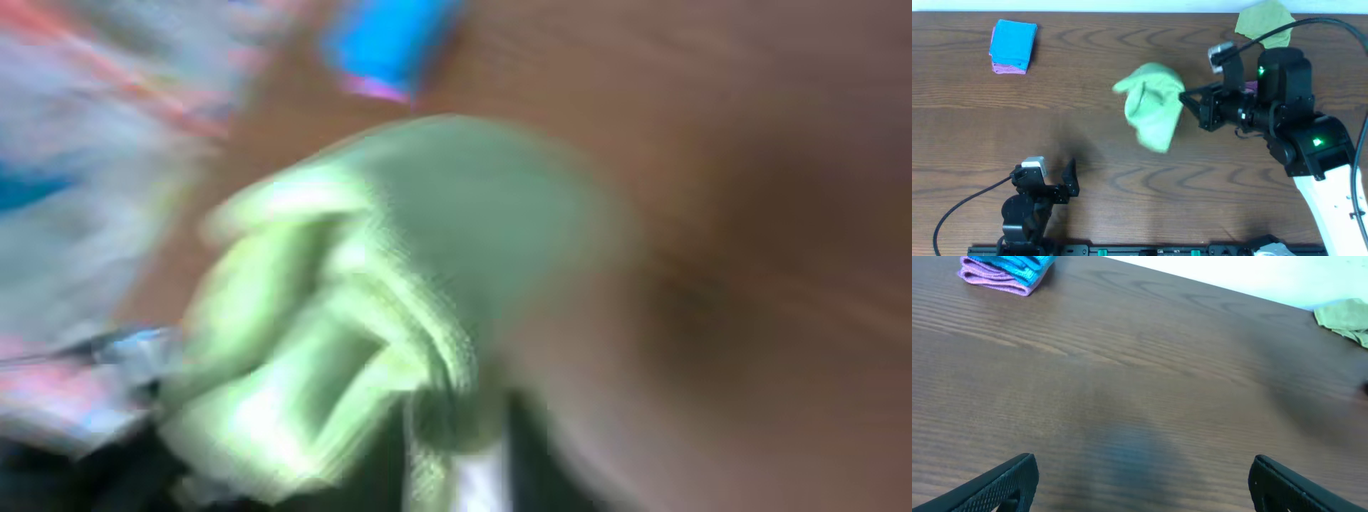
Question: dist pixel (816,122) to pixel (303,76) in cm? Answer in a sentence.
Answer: The vector from pixel (816,122) to pixel (303,76) has a length of 74.2 cm.

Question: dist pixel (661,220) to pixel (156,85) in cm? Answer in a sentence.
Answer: The vector from pixel (661,220) to pixel (156,85) has a length of 92.9 cm.

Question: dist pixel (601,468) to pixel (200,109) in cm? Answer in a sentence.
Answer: The vector from pixel (601,468) to pixel (200,109) has a length of 96.4 cm.

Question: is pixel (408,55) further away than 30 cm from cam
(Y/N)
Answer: Y.

